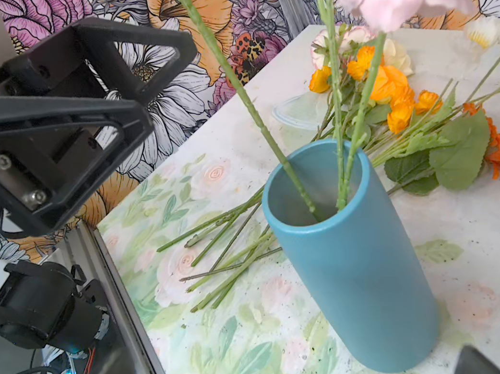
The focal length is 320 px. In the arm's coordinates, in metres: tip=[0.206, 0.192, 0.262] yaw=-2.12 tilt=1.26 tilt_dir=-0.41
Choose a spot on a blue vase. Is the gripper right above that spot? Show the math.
Blue vase: pixel (352, 255)
Spot straight below the gripper: below the picture
Error right in the picture ≈ 0.010 m
Error up in the picture ≈ 0.070 m
Picture right, in the arm's axes = (cos(yaw), sin(yaw)) = (cos(-2.12), sin(-2.12)) = (-0.522, -0.853)
Picture up, in the arm's axes = (-sin(yaw), cos(yaw)) = (0.853, -0.522)
Move = error right × picture right + error up × picture up = 0.010 × (-0.522, -0.853) + 0.070 × (0.853, -0.522) = (0.054, -0.045) m
Goal = tip + move = (0.206, 0.192) + (0.054, -0.045) = (0.260, 0.147) m
Length of the move = √(0.054² + (-0.045)²) = 0.070 m
Lined up (within 0.02 m)? 0.070 ≥ 0.02, so no
